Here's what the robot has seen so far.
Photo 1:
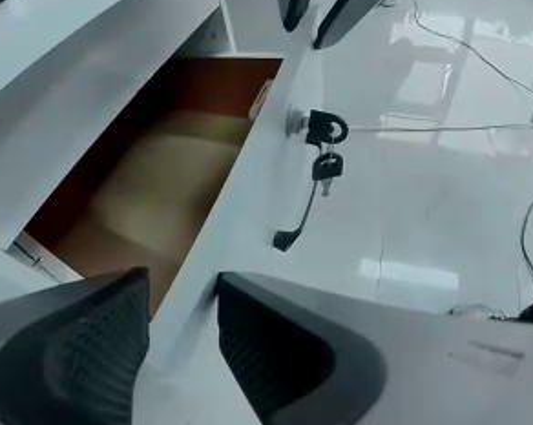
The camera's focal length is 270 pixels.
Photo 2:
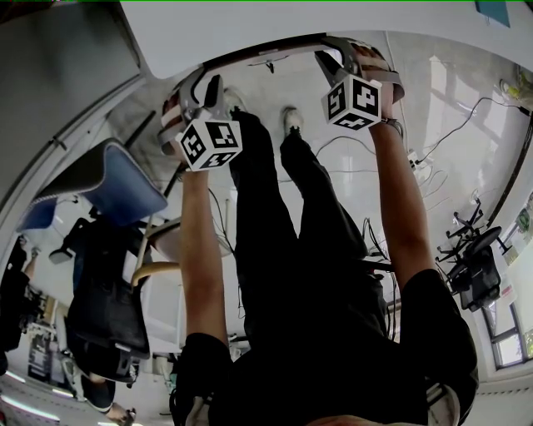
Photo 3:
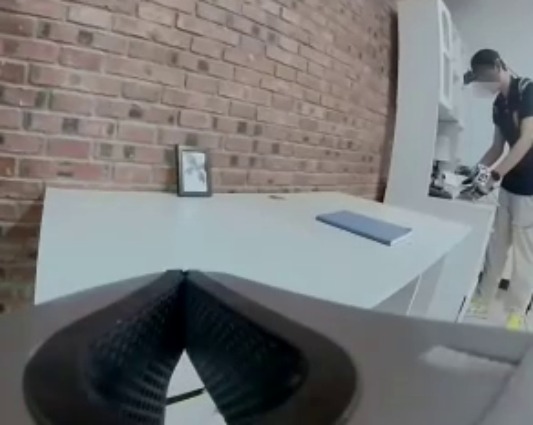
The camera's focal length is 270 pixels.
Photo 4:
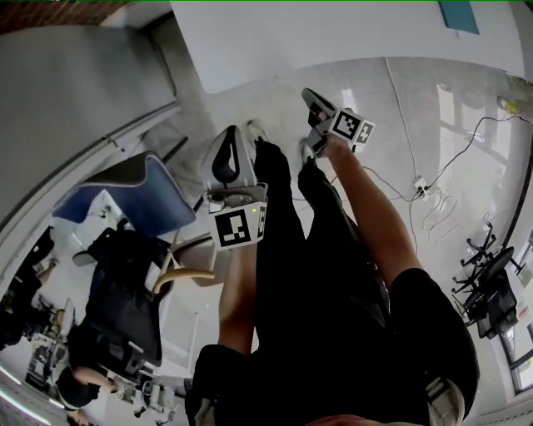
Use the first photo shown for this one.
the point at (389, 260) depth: 72 cm
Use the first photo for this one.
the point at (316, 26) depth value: 21 cm
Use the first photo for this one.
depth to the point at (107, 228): 28 cm
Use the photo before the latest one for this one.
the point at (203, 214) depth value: 64 cm
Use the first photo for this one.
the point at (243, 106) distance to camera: 35 cm
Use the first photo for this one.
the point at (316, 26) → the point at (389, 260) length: 64 cm
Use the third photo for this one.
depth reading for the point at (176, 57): 66 cm
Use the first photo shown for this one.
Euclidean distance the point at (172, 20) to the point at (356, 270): 68 cm
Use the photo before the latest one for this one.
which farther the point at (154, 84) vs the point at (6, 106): the point at (154, 84)
